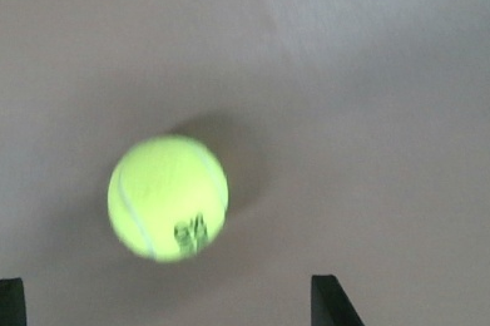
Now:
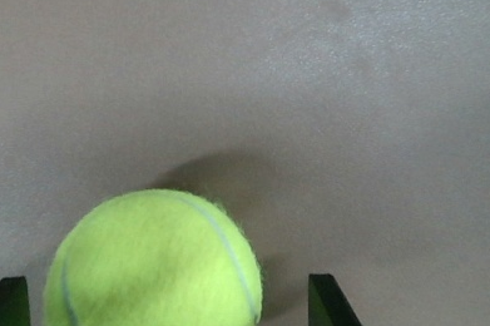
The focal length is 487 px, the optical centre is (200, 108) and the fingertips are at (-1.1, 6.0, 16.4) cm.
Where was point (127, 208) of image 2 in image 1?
[151, 149]
